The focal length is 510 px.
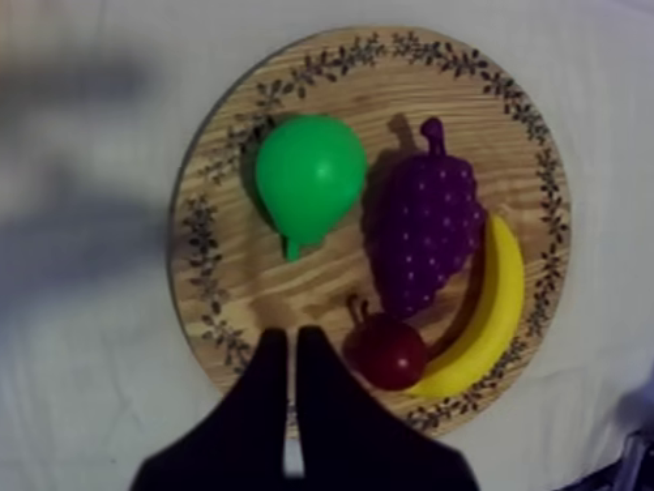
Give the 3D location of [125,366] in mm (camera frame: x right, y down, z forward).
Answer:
(-145, 88, 340)

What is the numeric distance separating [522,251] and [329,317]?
0.570 ft

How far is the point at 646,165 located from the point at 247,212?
411 millimetres

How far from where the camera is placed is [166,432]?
13.88 inches

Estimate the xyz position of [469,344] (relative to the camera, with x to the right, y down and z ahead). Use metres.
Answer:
(0.112, 0.076, 0.379)

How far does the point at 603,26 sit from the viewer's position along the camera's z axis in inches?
16.63

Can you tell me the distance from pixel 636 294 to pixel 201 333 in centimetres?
43.3

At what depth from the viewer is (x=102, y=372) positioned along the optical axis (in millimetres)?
336

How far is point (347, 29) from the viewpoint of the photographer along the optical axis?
0.339 meters

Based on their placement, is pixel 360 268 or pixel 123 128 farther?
pixel 360 268

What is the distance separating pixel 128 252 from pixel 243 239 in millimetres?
82

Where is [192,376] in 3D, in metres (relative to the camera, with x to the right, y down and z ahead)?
(-0.098, 0.097, 0.354)

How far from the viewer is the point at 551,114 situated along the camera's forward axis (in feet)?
1.345

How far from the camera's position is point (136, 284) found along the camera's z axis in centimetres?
33.7

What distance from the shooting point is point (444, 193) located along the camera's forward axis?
0.330 meters

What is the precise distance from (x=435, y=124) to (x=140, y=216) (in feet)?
0.691

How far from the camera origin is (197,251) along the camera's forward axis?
0.340 m

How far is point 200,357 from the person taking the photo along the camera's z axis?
34.9cm

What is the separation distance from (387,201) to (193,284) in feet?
0.476

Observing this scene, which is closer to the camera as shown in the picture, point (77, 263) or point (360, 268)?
point (77, 263)
